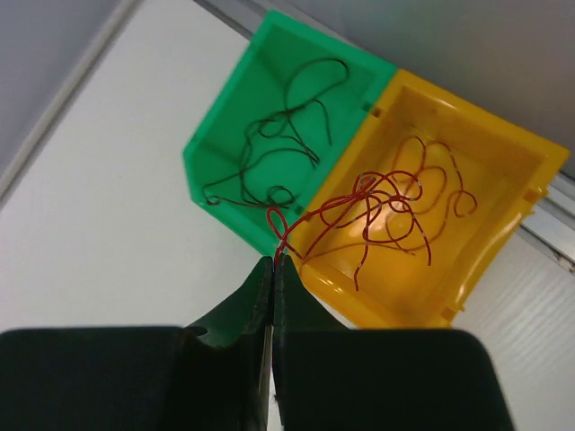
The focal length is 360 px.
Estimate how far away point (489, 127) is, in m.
0.228
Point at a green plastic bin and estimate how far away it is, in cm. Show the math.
Position in the image: (290, 58)
Edge pixels: (218, 218), (333, 39)
Apparent size = √((333 − 218)² + (218 − 39)²) = 213 px
Real size ≈ 18.1 cm
Depth = focal length × real size ÷ apparent size = 360 × 18.1 ÷ 213 = 30.6 cm
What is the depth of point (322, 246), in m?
0.314
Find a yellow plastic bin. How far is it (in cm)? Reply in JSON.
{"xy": [506, 165], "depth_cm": 26.4}
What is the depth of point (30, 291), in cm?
44.9
